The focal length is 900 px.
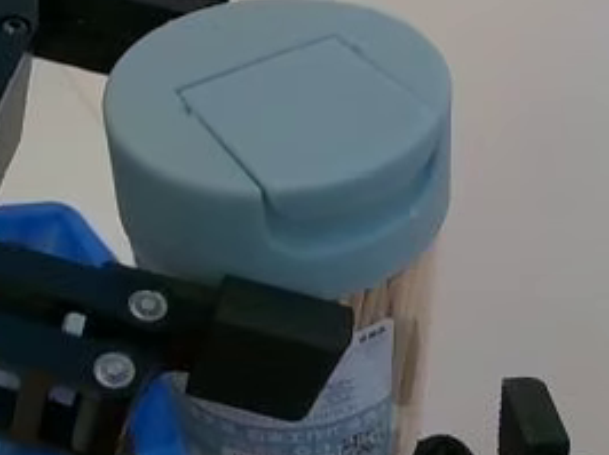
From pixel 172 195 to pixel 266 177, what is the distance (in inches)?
0.48

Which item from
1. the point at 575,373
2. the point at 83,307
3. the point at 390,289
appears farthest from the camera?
the point at 575,373

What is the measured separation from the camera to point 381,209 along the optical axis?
11.6 cm

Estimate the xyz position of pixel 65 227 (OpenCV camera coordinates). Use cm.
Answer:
(-12.8, 0.0, 48.5)

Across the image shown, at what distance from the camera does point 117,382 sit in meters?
0.105

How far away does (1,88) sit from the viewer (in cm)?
12.0

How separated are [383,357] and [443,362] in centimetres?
33.8

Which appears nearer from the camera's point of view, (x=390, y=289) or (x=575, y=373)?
(x=390, y=289)

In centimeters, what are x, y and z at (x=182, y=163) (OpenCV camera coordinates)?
(-1.5, -0.8, 11.2)

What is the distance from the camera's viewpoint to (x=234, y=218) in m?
0.112

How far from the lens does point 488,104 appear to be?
43.0 centimetres

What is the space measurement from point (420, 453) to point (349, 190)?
21.1cm

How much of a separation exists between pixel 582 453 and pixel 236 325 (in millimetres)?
337

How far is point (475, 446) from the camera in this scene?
0.456m

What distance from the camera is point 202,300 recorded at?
0.373 feet

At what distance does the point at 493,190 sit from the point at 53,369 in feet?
1.157

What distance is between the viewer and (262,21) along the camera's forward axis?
13.4cm

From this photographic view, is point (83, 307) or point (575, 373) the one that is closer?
point (83, 307)

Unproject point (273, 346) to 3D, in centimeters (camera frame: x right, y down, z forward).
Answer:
(-0.4, 1.5, 11.4)

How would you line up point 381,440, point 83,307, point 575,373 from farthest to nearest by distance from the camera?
1. point 575,373
2. point 381,440
3. point 83,307

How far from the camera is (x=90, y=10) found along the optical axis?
15.2 cm

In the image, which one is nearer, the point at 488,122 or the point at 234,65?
the point at 234,65
